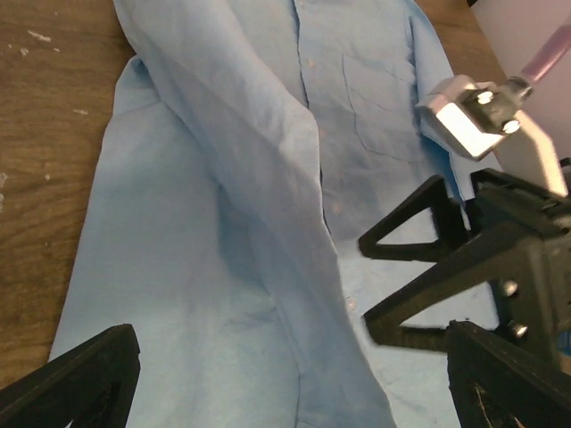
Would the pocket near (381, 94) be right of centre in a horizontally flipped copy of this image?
no
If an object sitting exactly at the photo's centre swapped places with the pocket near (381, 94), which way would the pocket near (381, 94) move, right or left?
left
